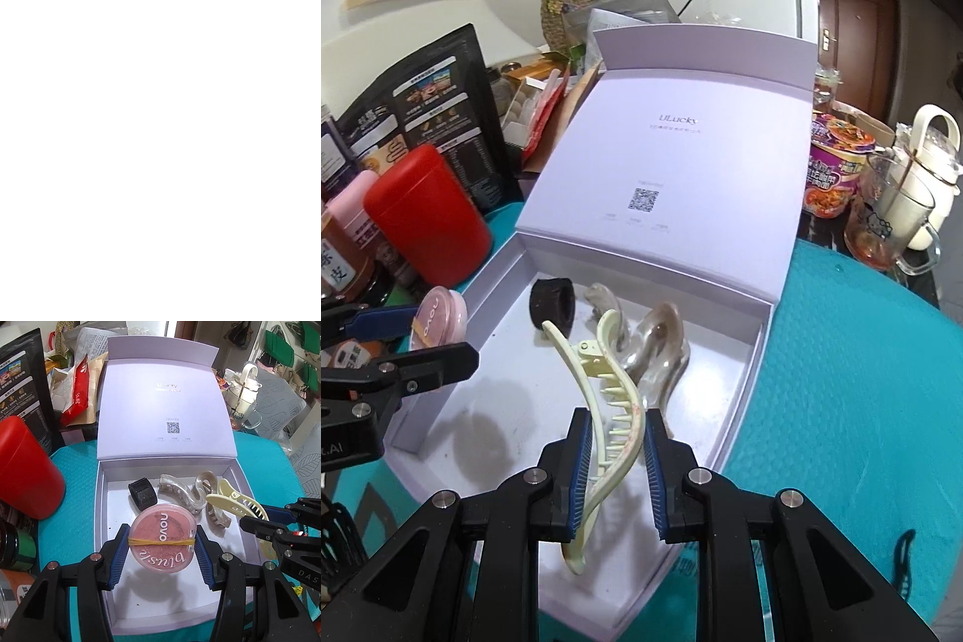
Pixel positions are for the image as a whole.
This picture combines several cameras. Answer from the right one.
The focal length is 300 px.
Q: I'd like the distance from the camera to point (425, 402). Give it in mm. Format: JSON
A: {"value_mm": 201}
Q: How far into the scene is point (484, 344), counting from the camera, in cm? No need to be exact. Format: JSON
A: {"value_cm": 25}
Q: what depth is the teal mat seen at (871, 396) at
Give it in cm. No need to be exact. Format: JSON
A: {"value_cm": 19}
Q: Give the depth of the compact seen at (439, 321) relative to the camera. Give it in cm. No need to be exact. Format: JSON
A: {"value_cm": 12}
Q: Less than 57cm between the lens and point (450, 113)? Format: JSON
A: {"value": true}
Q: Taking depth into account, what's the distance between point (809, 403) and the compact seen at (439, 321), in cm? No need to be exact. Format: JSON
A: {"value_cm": 24}
